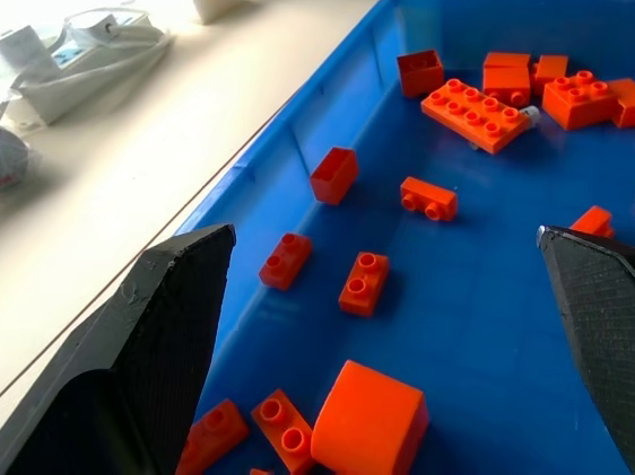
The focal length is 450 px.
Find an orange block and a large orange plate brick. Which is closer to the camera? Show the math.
Orange block: pixel (490, 124), depth ≈ 25.5 cm
Large orange plate brick: pixel (275, 415), depth ≈ 17.2 cm
Compare the depths: 17.2 < 25.5
Closer to the camera: large orange plate brick
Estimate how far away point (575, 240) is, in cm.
8.6
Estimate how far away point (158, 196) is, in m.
0.302
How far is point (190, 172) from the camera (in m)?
0.315
